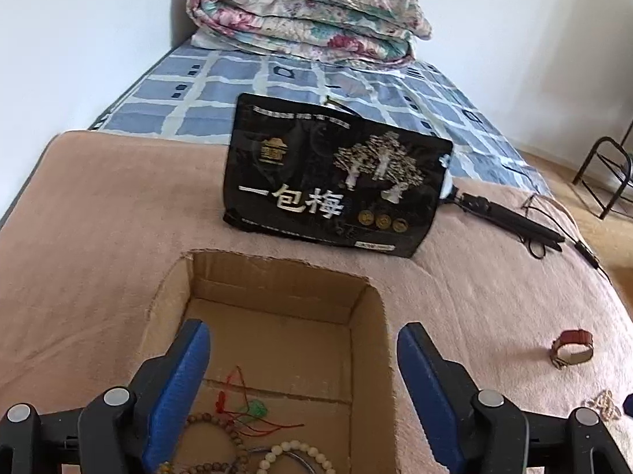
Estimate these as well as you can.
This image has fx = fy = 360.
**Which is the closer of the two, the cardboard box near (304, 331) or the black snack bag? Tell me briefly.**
The cardboard box is closer.

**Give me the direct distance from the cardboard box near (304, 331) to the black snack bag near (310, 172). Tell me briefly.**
16.1 cm or so.

